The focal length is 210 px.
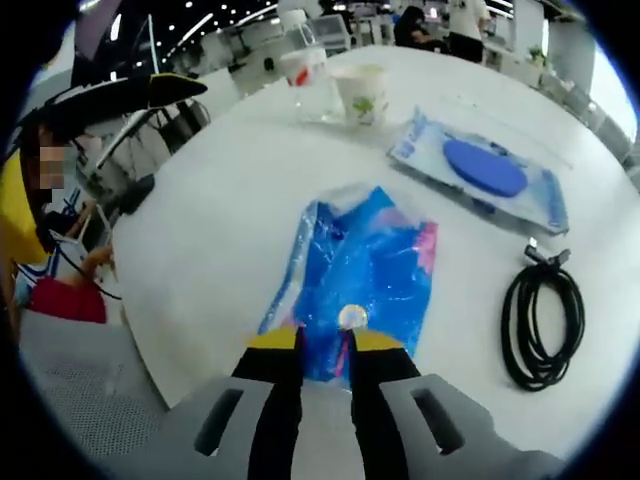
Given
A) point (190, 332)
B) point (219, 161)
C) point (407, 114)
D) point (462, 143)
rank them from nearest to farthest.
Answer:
point (190, 332) < point (462, 143) < point (407, 114) < point (219, 161)

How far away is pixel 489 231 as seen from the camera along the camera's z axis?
0.476 ft

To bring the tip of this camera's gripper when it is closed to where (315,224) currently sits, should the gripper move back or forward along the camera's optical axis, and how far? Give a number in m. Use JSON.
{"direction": "forward", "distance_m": 0.031}

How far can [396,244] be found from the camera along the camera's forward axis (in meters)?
0.135

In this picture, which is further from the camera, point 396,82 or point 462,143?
point 396,82

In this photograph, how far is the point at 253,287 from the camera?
0.536ft

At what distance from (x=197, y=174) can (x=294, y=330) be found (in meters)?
0.297

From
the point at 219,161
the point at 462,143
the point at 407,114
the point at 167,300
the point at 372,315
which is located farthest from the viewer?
the point at 219,161

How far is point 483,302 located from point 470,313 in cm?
1.5

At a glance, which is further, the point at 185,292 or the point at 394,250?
the point at 185,292

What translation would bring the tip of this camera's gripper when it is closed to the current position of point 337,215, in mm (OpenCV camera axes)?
(-2, -70, 23)

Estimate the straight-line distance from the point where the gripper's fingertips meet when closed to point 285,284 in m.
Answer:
0.055

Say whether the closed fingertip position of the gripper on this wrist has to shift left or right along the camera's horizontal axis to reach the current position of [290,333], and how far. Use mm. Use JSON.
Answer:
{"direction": "left", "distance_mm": 28}

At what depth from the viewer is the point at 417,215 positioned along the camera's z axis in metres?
0.169

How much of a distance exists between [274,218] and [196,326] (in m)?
0.126

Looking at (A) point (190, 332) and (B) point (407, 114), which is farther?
(B) point (407, 114)

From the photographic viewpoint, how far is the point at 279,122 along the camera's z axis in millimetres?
307

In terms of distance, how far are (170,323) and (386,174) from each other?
0.868ft

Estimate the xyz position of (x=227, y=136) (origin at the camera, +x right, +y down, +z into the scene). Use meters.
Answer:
(-0.175, -0.182, 0.327)

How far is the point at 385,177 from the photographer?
19.8cm

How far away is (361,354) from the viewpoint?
0.250 feet

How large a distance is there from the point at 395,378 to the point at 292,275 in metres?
0.114

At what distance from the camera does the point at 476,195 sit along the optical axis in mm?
152

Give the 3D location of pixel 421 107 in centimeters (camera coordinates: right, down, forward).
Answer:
(15.4, -20.5, 26.5)

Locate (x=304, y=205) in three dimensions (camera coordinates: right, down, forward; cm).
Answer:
(-1.8, -2.9, 19.8)

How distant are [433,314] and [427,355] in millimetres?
29

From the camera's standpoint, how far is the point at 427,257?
133 millimetres
